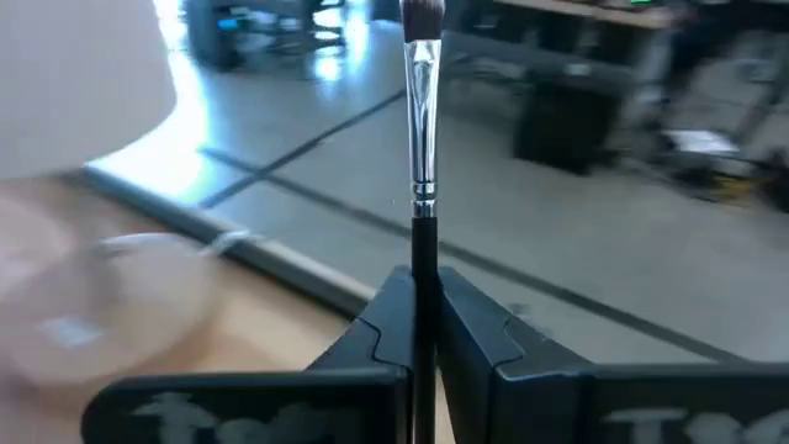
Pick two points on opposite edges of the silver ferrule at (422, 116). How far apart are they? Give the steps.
True size ≈ 4.0 cm
Edges: (422, 41), (422, 216)
Apparent size = 216 - 41 = 175 px
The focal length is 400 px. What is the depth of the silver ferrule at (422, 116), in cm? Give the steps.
Distance = focal length × true size / apparent size = 400 × 4.0 / 175 = 9.1 cm
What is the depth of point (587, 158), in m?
2.379
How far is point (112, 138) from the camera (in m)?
0.175
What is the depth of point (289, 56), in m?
3.520
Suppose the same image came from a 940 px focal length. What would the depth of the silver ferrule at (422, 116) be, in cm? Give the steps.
Distance = focal length × true size / apparent size = 940 × 4.0 / 175 = 21.5 cm
